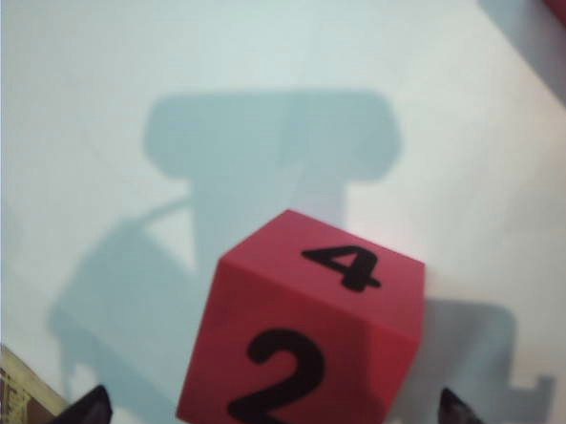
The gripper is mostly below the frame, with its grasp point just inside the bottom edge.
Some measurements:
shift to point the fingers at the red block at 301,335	right 0.6 cm; up 0.8 cm
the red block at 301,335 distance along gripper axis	1.2 cm
